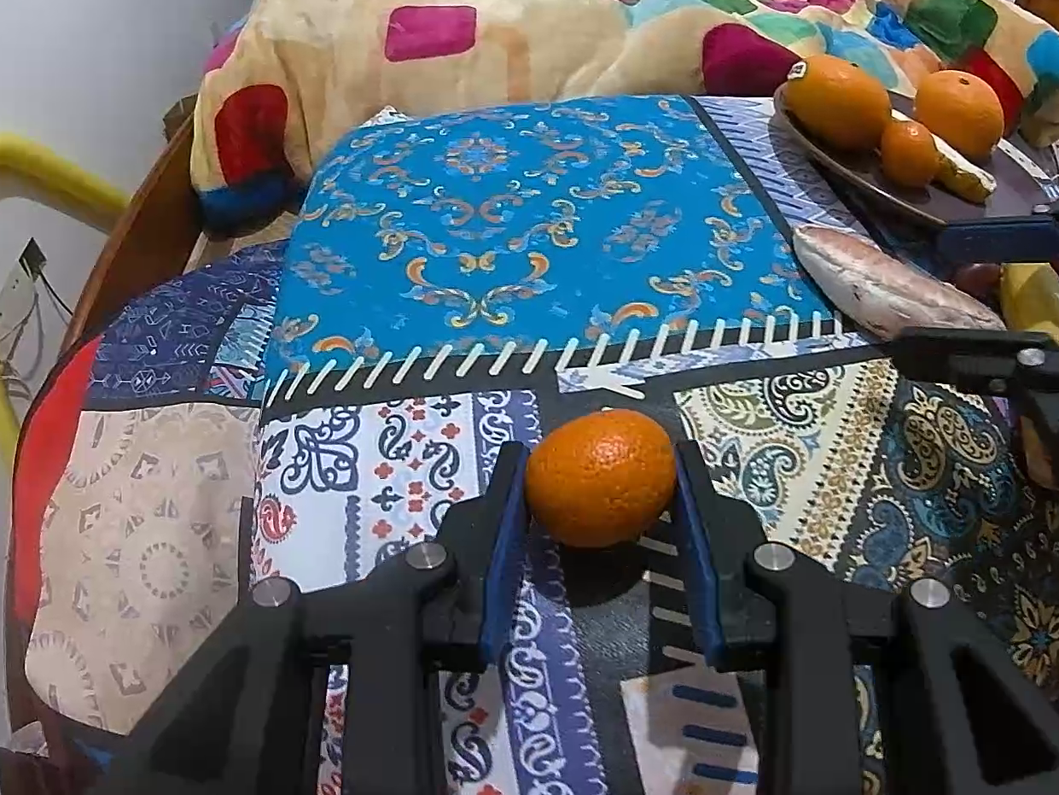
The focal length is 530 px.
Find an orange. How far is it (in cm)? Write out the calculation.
Location: (602, 476)
Edges: (580, 418), (621, 541)
Apparent size = sqrt((621 - 580)^2 + (541 - 418)^2) = 130 px
True size: about 2.6 cm
Depth = focal length * true size / apparent size = 530 * 2.6 / 130 = 10.6 cm
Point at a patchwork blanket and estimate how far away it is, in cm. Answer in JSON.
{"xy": [422, 22], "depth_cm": 43.7}
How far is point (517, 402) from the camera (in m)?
0.15
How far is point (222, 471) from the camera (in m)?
0.22
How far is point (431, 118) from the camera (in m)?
0.27
